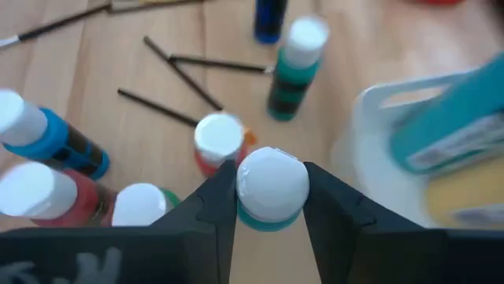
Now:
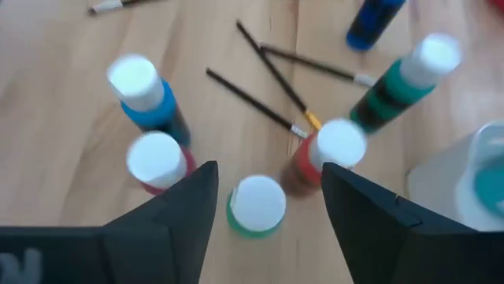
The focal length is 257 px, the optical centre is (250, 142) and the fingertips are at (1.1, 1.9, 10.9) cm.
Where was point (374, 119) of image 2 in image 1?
[287, 105]
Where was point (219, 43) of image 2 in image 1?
[128, 62]
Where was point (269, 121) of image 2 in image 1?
[188, 128]
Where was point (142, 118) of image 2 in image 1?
[30, 152]
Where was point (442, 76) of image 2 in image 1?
[318, 53]
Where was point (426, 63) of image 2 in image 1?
[300, 44]
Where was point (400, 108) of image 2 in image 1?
[300, 90]
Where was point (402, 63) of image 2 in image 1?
[284, 48]
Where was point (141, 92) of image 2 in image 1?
[8, 125]
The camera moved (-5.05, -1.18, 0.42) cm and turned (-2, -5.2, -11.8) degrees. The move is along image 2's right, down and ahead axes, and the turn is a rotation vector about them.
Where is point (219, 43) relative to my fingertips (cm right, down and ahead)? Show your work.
Same point in image 1: (128, 62)
Lens distortion: small
Without the rotation = (128, 62) rotated by (2, 5.2, 11.8) degrees = (173, 35)
Parallax in x = 173 − 219 = -46 px
Pixels from centre = 173 − 250 = -77 px
Depth = (focal length × move right − pixels from centre × move ahead) ÷ parallax = (257 × (-5.05) − (-77) × 0.42) ÷ (-46) = (-1297.85 − (-32.34)) ÷ (-46) = -1265.51 ÷ (-46) = 27.5 cm
Right of the camera = (x − centre x) × depth ÷ focal length = (219 − 250) × 27.5 ÷ 257 = -3.3 cm
Down from the camera = (y − centre y) × depth ÷ focal length = (43 − 142) × 27.5 ÷ 257 = -10.6 cm
From the fingertips = (right, down, depth) − fingertips = (-3.3, -10.6, 27.5) − (1.1, 1.9, 10.9) = (-4.4, -12.5, 16.6) cm
Between the fingers? no
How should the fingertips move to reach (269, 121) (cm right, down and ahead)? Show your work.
Same point in image 1: (188, 128)
Lens distortion: small
Without the rotation = (188, 128) rotated by (2, 5.2, 11.8) degrees = (217, 109)
Parallax in x = 217 − 269 = -52 px
Pixels from centre = 217 − 250 = -33 px
Depth = (focal length × move right − pixels from centre × move ahead) ÷ parallax = (257 × (-5.05) − (-33) × 0.42) ÷ (-52) = (-1297.85 − (-13.86)) ÷ (-52) = -1283.99 ÷ (-52) = 24.7 cm
Right of the camera = (x − centre x) × depth ÷ focal length = (269 − 250) × 24.7 ÷ 257 = 1.8 cm
Down from the camera = (y − centre y) × depth ÷ focal length = (121 − 142) × 24.7 ÷ 257 = -2.0 cm
From the fingertips = (right, down, depth) − fingertips = (1.8, -2.0, 24.7) − (1.1, 1.9, 10.9) = (0.7, -3.9, 13.8) cm
Between the fingers? no
